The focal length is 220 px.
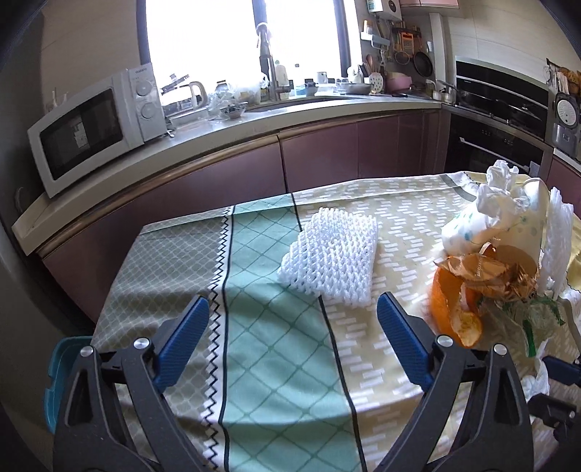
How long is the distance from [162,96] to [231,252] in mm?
891

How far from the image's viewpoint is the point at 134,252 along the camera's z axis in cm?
25.5

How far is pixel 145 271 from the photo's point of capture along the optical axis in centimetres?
22.4

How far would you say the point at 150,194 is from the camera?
0.418 m

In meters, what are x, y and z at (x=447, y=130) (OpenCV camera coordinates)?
(1.075, -0.724, 1.164)

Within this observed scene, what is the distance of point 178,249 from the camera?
0.251 m

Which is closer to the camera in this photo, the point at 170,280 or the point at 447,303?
the point at 447,303

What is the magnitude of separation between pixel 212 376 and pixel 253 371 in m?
0.031

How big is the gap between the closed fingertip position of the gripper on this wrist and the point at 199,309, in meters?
0.056

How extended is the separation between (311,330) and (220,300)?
0.084m

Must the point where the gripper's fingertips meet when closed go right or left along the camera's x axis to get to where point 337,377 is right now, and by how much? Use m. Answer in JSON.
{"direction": "right", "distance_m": 0.030}

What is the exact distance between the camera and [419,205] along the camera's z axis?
276 mm

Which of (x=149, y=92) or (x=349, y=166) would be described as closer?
(x=149, y=92)

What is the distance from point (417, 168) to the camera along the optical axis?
121.0 centimetres

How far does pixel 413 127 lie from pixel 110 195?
1323 mm

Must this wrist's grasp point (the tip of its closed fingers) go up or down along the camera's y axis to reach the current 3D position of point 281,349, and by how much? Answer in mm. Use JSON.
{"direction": "down", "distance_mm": 49}

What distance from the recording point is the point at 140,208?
1.362 ft

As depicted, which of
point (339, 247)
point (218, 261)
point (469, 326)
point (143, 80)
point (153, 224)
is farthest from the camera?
point (143, 80)

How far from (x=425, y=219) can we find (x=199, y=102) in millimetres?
965

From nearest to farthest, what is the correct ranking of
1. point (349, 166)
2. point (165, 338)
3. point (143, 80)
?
1. point (165, 338)
2. point (143, 80)
3. point (349, 166)

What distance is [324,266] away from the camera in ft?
0.626

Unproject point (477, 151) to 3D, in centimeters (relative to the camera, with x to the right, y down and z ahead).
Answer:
(125.9, -57.0, 105.9)

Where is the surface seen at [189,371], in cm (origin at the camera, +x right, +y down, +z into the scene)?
(-8.0, 10.4, 13.4)

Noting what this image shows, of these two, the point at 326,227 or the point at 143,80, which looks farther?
the point at 143,80

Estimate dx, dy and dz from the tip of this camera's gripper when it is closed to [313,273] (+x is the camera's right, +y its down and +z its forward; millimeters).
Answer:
(18, -2, 57)

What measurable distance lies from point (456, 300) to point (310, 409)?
12.5 cm

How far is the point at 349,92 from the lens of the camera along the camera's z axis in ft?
3.784
